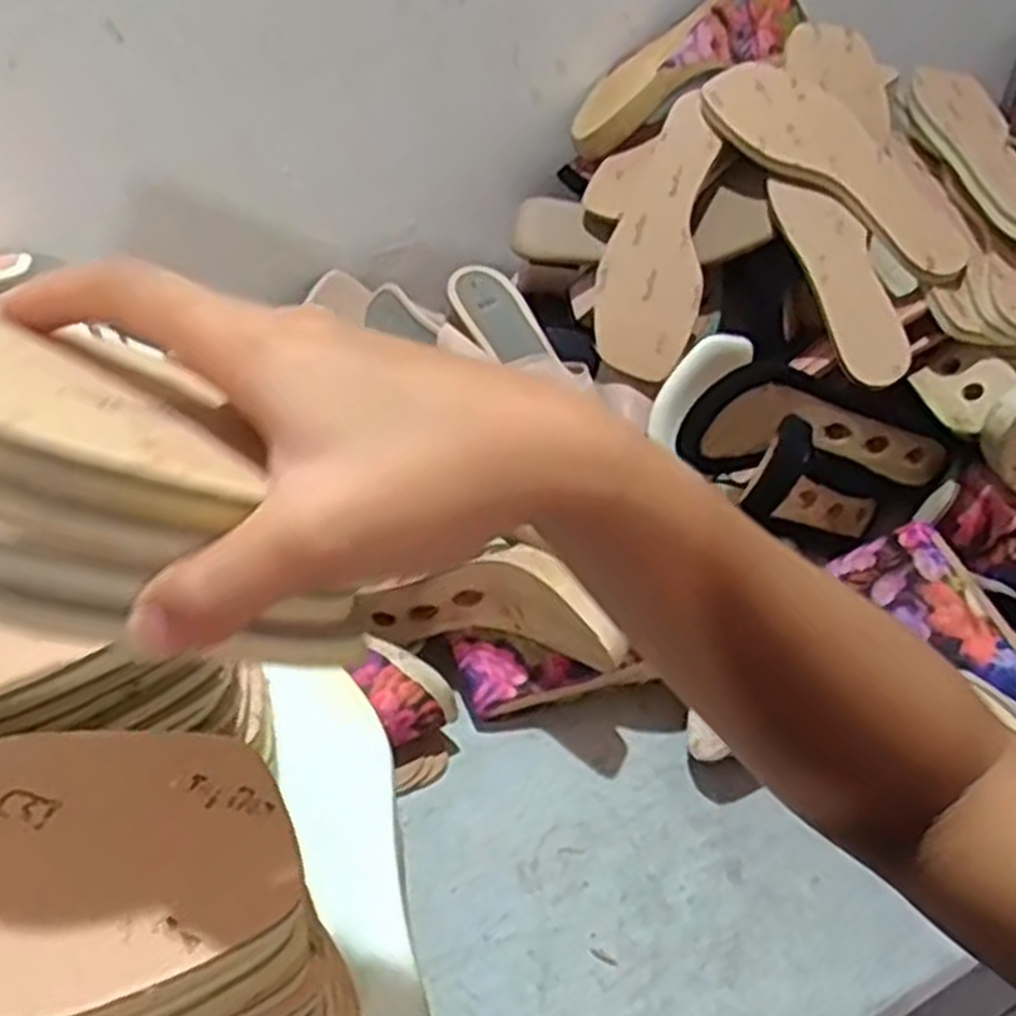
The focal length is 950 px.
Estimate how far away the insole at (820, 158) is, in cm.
74.1
